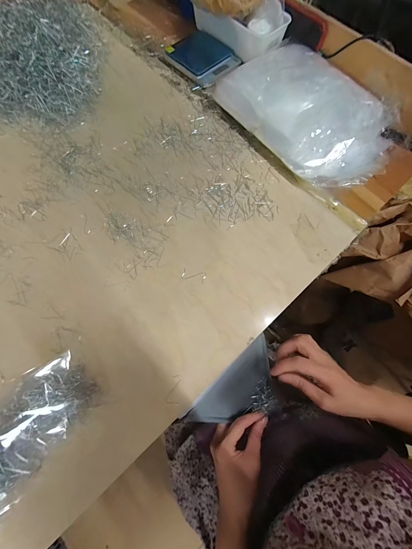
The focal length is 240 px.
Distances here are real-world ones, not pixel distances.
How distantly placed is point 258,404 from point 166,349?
0.18 meters

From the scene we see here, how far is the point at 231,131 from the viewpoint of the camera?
17.15 inches

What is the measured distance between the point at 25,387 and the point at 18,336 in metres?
0.07

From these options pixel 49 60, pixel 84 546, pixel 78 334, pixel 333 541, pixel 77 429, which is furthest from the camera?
pixel 84 546

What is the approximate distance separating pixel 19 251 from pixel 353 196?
53.8cm

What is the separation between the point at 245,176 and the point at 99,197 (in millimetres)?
244

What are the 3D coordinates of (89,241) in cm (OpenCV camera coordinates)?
(-17.7, -5.1, 36.5)

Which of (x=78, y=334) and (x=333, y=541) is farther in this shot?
(x=78, y=334)

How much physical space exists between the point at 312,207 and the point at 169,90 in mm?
356

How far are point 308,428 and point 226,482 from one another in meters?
0.15

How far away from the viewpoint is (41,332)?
0.32 m

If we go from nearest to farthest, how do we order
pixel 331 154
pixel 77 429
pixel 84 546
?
pixel 77 429 → pixel 331 154 → pixel 84 546

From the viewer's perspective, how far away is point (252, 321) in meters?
0.33

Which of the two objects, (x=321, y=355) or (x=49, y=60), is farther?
(x=49, y=60)

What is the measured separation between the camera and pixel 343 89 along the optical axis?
1.257 ft

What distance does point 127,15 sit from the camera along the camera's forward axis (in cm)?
52.8

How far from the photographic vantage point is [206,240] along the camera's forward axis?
36.9cm

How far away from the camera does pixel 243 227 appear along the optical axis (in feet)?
1.24

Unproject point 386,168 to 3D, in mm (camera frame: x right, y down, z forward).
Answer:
(306, -180, 406)

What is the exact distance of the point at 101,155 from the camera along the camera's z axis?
413 mm

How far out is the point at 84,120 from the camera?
43.9cm

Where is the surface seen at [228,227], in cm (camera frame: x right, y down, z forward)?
(3.6, -7.5, 37.7)

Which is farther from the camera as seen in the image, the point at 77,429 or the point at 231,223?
the point at 231,223
